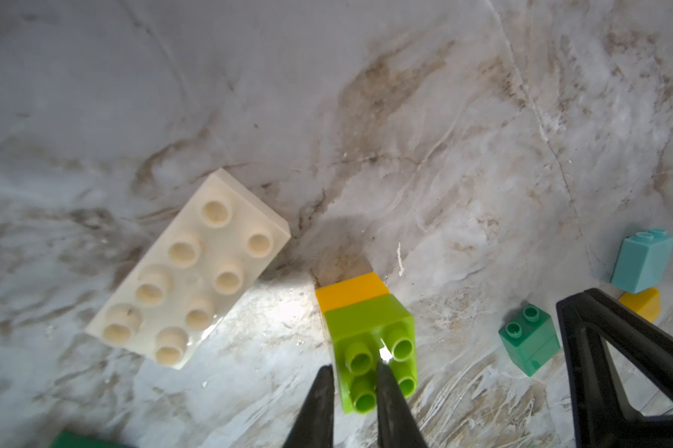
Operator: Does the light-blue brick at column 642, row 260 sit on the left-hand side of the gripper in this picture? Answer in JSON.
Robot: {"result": false}
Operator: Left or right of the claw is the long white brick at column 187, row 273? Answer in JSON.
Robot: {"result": "left"}
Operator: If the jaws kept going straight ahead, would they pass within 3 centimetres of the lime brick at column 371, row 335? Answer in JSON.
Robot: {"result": true}
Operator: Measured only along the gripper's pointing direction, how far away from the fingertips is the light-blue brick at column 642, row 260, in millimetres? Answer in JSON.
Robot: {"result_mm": 97}
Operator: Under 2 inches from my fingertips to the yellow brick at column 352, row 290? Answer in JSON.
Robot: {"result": true}
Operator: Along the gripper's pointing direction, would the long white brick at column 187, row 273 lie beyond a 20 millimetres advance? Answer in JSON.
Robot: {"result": false}
